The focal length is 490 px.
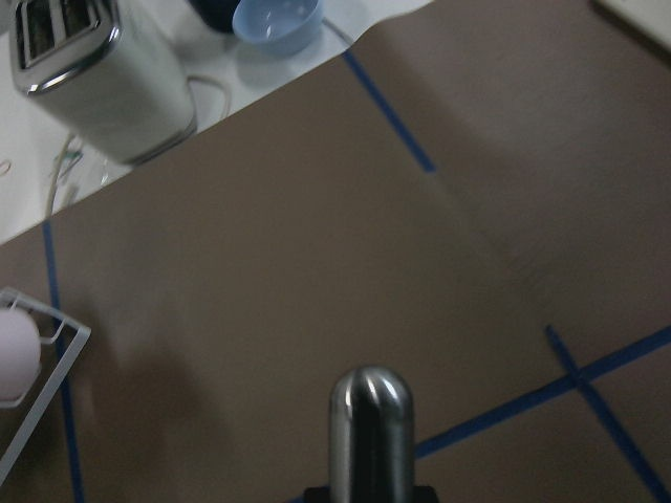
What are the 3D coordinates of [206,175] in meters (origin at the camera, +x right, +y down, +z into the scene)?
(-0.145, -0.088, 0.545)

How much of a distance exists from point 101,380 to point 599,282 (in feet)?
1.456

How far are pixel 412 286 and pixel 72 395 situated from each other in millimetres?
340

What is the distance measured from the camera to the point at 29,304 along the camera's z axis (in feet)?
1.600

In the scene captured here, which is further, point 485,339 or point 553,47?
point 553,47

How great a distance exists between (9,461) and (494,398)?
1.395ft

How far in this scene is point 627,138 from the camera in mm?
409

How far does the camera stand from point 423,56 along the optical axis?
1.710 ft

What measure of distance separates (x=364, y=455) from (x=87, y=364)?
451 millimetres

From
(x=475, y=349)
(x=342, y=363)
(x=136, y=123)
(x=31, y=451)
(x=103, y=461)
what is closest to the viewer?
(x=475, y=349)

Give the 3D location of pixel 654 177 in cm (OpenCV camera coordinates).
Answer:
(25.4, -6.1, 38.7)

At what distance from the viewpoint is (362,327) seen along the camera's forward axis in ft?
1.334

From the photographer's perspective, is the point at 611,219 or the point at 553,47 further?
the point at 553,47

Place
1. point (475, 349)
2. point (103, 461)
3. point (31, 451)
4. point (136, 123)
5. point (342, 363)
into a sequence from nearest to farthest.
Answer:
1. point (475, 349)
2. point (342, 363)
3. point (103, 461)
4. point (31, 451)
5. point (136, 123)

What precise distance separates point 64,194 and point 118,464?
0.408m

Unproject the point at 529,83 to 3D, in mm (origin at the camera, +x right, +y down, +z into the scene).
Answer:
(185, -163, 465)

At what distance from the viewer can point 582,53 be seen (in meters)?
0.459

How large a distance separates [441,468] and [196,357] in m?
0.232

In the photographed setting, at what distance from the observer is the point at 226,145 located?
0.556 metres

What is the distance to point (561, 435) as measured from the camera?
1.076 ft

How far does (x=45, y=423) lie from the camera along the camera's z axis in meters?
0.464

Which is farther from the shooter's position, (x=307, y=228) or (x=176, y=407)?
(x=307, y=228)

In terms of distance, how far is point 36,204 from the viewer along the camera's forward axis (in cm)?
67.7
